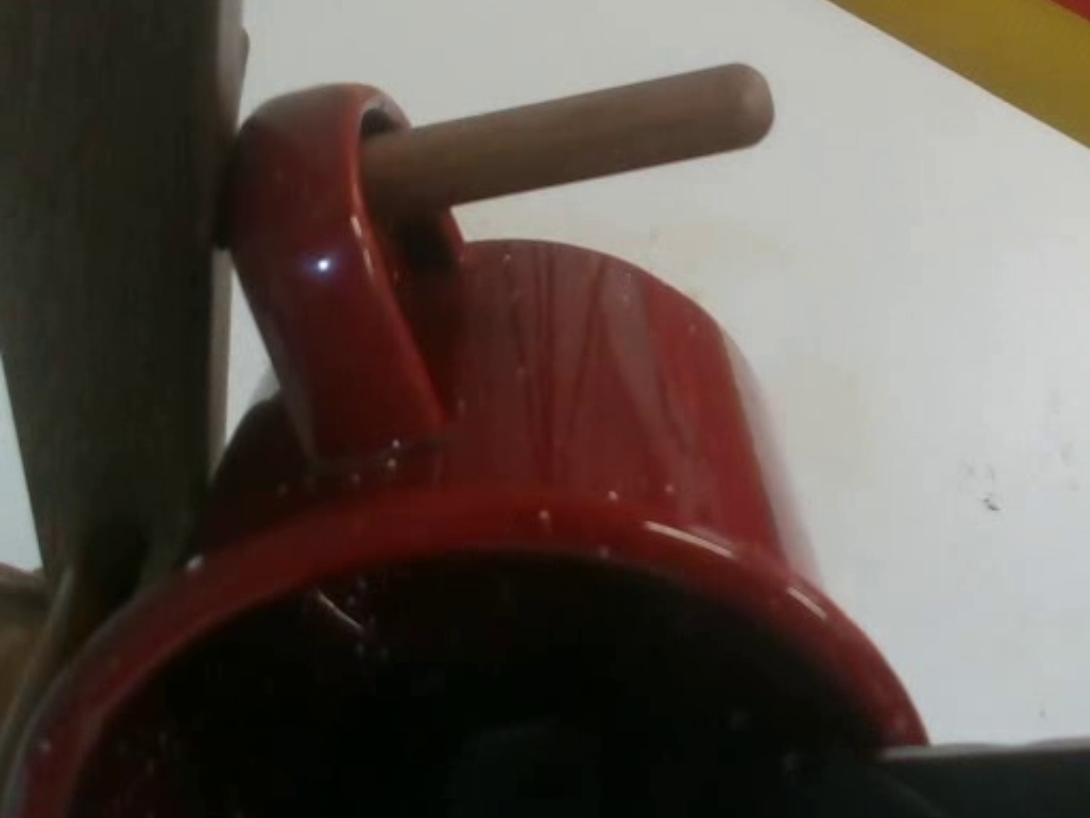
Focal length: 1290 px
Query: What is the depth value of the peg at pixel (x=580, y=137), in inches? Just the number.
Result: 5.3
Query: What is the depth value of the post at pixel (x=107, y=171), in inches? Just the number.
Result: 4.8
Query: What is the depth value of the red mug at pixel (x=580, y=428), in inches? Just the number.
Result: 5.5
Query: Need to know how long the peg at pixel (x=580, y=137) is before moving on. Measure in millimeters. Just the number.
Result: 44
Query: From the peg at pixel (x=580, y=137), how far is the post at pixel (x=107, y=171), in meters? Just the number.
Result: 0.045
